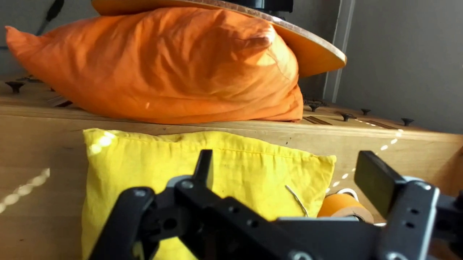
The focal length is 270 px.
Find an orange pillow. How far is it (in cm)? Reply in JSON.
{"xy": [173, 72], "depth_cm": 34.2}
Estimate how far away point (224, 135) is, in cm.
47.5
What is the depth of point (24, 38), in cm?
40.9
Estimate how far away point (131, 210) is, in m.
0.096
